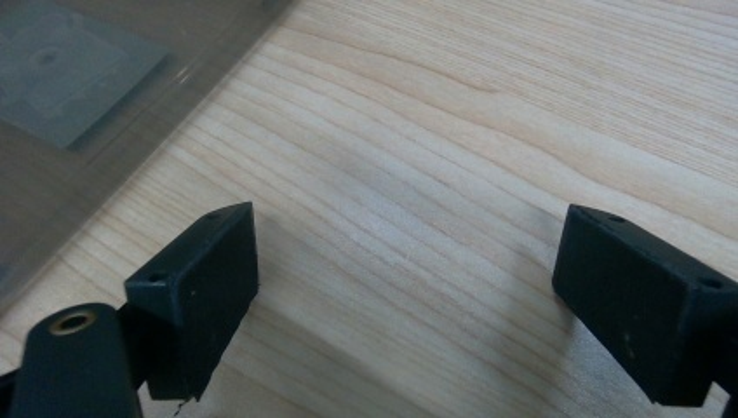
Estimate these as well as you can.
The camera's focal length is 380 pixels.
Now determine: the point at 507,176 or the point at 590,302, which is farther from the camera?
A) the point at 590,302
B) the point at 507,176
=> B
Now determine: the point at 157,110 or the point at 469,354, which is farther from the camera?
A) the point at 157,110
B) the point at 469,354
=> A
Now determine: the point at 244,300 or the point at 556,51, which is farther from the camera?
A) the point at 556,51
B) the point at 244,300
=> A
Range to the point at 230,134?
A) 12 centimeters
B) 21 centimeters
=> A
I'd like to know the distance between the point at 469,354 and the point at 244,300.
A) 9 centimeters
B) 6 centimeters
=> B
